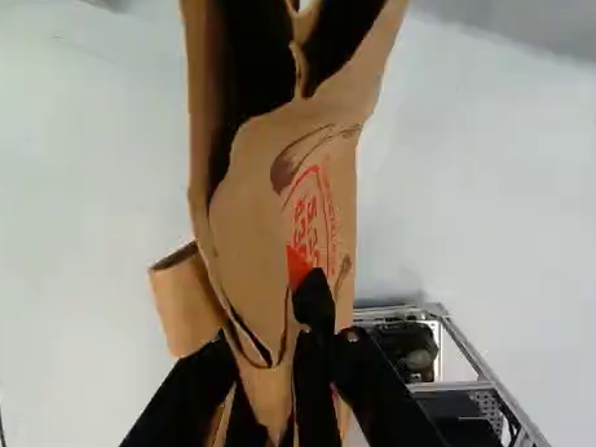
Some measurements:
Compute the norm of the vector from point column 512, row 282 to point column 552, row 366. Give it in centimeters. 30.7
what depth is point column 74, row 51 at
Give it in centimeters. 68.6
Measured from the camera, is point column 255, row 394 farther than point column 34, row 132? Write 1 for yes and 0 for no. 0
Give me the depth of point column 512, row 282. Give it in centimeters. 85.1
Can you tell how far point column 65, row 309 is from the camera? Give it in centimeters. 89.8
